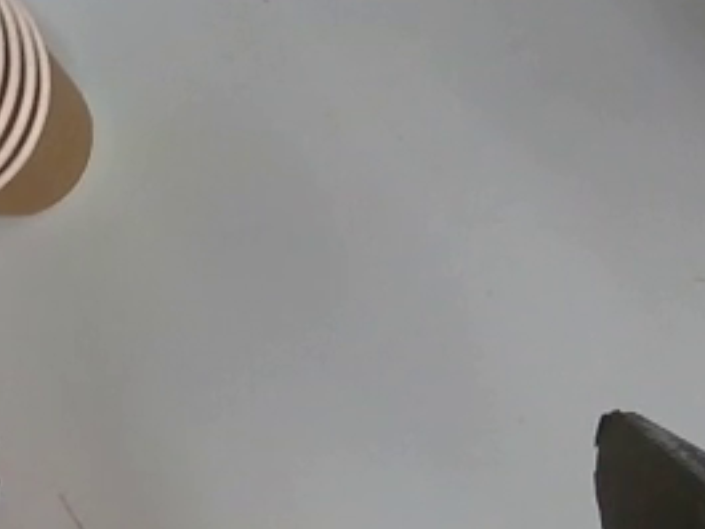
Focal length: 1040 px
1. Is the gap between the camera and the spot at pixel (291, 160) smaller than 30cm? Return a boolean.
False
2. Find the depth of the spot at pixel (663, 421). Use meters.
0.407m.
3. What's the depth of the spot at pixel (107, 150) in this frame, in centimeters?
43.4cm.
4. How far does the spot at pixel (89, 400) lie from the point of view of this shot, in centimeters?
42.4cm.
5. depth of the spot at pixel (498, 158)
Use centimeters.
42.2cm.
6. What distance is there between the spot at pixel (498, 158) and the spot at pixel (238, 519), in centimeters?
17.9cm.
